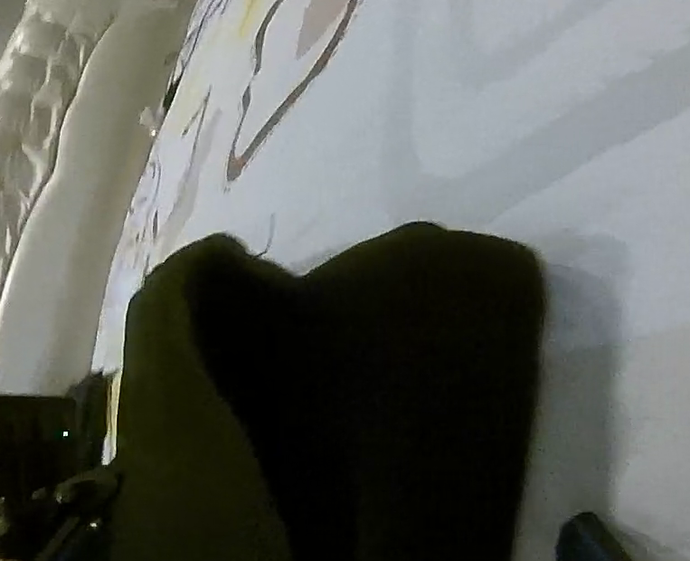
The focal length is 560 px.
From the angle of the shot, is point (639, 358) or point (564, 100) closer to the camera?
point (639, 358)

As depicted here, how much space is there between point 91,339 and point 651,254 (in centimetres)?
130.8

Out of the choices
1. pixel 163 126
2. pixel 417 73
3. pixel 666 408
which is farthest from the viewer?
pixel 163 126

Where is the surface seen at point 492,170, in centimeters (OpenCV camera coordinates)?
(4.4, -3.3, 16.0)

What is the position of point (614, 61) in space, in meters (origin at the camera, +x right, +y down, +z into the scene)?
(0.069, -0.059, 0.125)

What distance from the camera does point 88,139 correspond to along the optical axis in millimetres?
1347

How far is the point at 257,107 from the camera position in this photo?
0.470 metres

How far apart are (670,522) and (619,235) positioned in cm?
6.1

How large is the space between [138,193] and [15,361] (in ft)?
1.628

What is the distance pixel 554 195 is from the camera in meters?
0.133

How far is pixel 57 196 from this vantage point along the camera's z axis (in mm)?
1286

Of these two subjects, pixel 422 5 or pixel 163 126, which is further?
pixel 163 126

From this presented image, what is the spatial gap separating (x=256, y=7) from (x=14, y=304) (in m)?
0.941

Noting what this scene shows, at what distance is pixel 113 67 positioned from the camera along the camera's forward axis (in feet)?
4.654

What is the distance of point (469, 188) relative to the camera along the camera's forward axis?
0.547ft

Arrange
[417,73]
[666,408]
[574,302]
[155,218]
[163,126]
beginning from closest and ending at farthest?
[666,408], [574,302], [417,73], [155,218], [163,126]

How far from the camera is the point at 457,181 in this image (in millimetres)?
174

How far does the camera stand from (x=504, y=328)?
0.421 feet

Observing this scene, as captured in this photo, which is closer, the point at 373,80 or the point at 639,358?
the point at 639,358

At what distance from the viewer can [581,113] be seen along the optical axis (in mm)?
131

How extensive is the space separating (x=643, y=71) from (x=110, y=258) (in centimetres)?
133.8

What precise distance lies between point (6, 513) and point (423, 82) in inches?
14.45

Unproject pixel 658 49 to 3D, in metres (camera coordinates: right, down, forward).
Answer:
(0.075, -0.059, 0.111)
